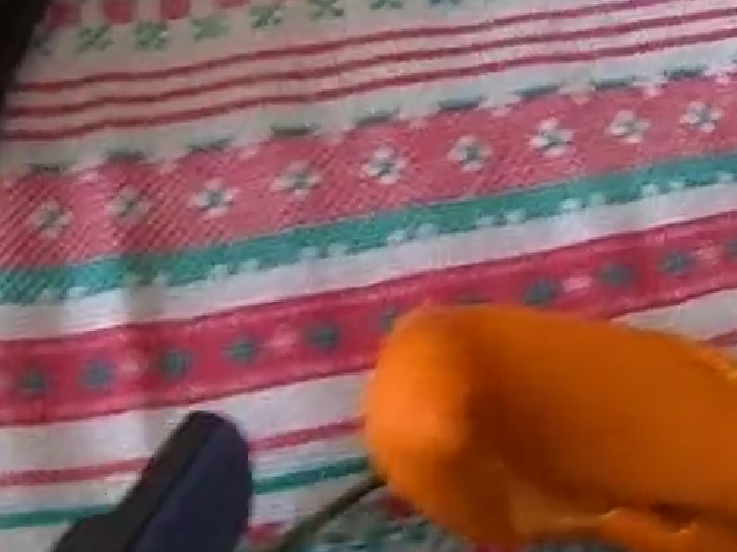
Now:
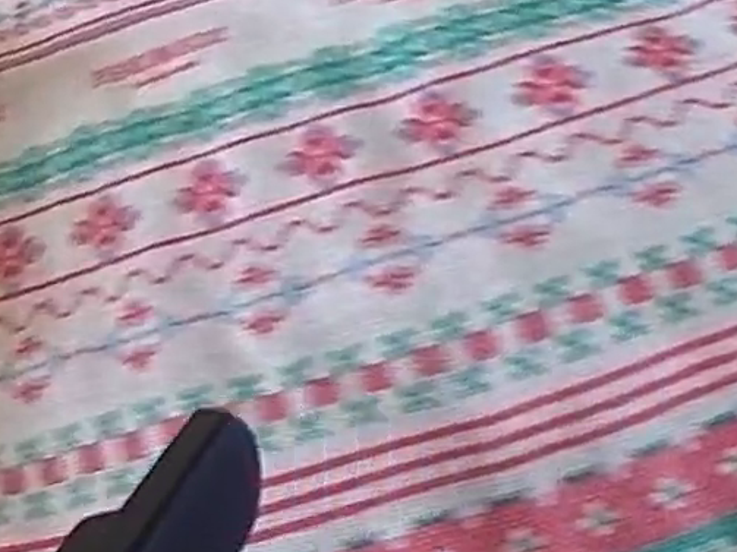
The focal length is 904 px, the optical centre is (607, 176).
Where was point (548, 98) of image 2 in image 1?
out of view
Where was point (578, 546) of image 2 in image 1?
out of view
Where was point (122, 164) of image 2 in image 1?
out of view
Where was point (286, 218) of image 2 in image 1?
out of view
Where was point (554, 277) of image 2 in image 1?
out of view
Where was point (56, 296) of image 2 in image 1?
out of view
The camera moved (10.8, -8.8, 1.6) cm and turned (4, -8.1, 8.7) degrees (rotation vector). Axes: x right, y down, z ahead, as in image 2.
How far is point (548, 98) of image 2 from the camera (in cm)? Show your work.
In image 1: out of view, so can't triangulate
Depth ≈ 20.9 cm
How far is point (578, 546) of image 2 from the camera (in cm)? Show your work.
In image 1: out of view, so can't triangulate
Depth ≈ 15.4 cm
